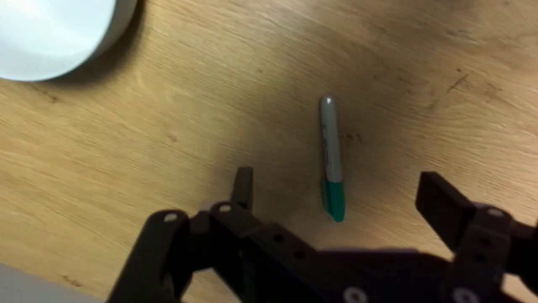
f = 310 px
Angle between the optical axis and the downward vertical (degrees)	24
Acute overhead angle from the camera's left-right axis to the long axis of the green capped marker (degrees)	84
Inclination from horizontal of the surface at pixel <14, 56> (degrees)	78
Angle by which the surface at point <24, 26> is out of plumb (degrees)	64
